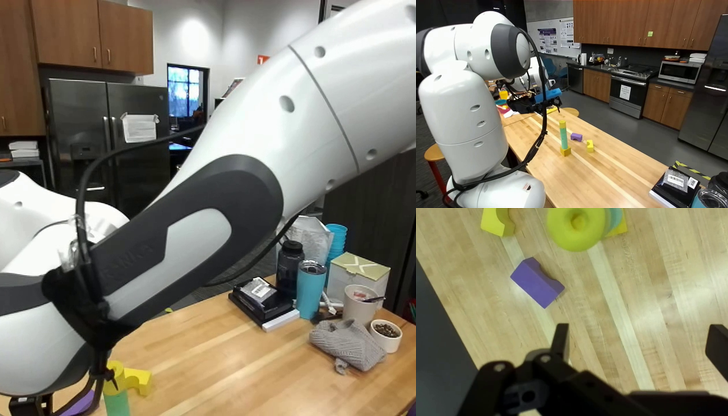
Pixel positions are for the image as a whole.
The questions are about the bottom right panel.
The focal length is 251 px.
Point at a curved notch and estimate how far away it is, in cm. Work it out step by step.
Position in the image: (535, 282)
Opposite edges: (518, 264), (555, 299)
Size in the image = √((555 - 518)² + (299 - 264)²) = 51 px
Actual size ≈ 7.6 cm
Distance = focal length × actual size / size in the image = 251 × 7.6 / 51 = 37.4 cm
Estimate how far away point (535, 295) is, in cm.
39.9
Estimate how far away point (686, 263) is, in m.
0.379
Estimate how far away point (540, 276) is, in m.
0.390
